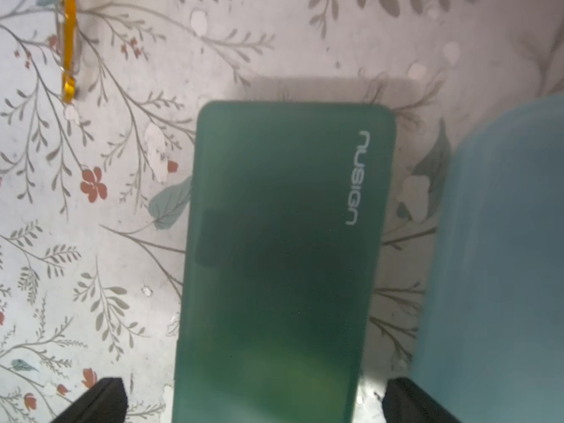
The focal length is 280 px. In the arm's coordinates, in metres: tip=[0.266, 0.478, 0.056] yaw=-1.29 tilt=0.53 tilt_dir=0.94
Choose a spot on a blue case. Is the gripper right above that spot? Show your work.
Blue case: pixel (553, 271)
Going straight down, the gripper lands at: (269, 373)
Error right in the picture ≈ 0.093 m
Error up in the picture ≈ 0.039 m
Picture right, in the arm's axes = (cos(yaw), sin(yaw)) = (cos(-1.29), sin(-1.29)) = (0.277, -0.961)
Picture up, in the arm's axes = (-sin(yaw), cos(yaw)) = (0.961, 0.277)
Move = error right × picture right + error up × picture up = 0.093 × (0.277, -0.961) + 0.039 × (0.961, 0.277) = (0.063, -0.079) m
Goal = tip + move = (0.266, 0.478) + (0.063, -0.079) = (0.329, 0.399) m
Length of the move = √(0.063² + (-0.079)²) = 0.101 m
Lined up (within 0.02 m)? 0.101 ≥ 0.02, so no
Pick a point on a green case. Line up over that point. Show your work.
Green case: pixel (273, 271)
Going straight down, the gripper lands at: (269, 373)
Error right in the picture ≈ 0.002 m
Error up in the picture ≈ 0.037 m
Picture right, in the arm's axes = (cos(yaw), sin(yaw)) = (cos(-1.29), sin(-1.29)) = (0.277, -0.961)
Picture up, in the arm's axes = (-sin(yaw), cos(yaw)) = (0.961, 0.277)
Move = error right × picture right + error up × picture up = 0.002 × (0.277, -0.961) + 0.037 × (0.961, 0.277) = (0.036, 0.008) m
Goal = tip + move = (0.266, 0.478) + (0.036, 0.008) = (0.302, 0.486) m
Length of the move = √(0.036² + 0.008²) = 0.037 m
Lined up to begin with (within 0.02 m)? 0.037 ≥ 0.02, so no
